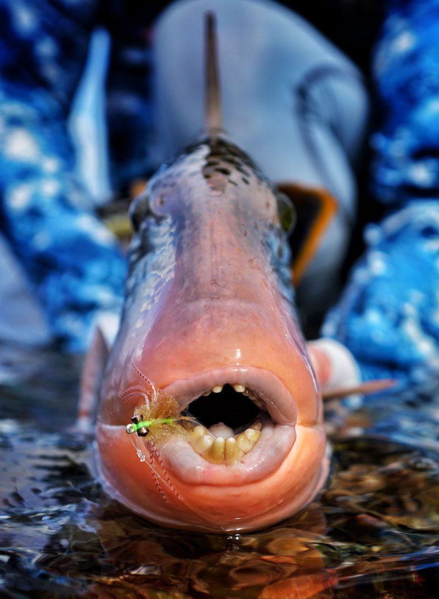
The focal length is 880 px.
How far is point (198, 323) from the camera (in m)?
0.330
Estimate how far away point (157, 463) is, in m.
0.327
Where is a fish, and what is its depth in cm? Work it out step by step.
Position in the image: (208, 352)
Edge pixels: (208, 13), (208, 531)
Apparent span = 531 - 13 = 518 px
Real span ~ 20.5 cm
Distance = focal length * real span / apparent span = 880 * 20.5 / 518 = 34.8 cm
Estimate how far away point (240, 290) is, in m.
0.348
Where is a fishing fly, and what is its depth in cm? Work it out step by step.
Position in the image: (155, 429)
Edge pixels: (135, 364), (165, 501)
Apparent span = sqrt((165 - 135)**2 + (501 - 364)**2) = 140 px
Real span ~ 5.2 cm
Distance = focal length * real span / apparent span = 880 * 5.2 / 140 = 32.7 cm
